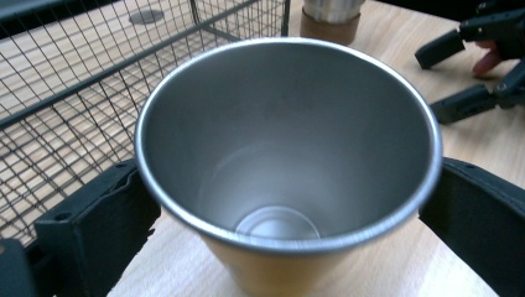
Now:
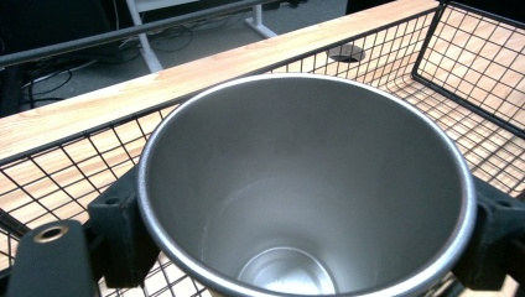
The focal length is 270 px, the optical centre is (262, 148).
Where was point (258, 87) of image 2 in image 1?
moved
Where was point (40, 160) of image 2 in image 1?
out of view
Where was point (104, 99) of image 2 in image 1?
out of view
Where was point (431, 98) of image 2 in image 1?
[206, 39]
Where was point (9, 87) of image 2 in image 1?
out of view
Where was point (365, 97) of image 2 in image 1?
on the gripper
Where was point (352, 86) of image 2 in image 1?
moved
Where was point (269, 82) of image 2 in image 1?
moved
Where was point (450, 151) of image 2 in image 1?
on the gripper
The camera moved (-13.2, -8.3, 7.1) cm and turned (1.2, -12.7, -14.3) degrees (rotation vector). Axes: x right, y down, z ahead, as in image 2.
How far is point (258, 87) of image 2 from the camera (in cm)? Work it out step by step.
Same point in image 1: it moved, so can't triangulate
Estimated depth ≈ 9.4 cm
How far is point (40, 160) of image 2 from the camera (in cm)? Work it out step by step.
Same point in image 1: out of view, so can't triangulate
Estimated depth ≈ 22.5 cm
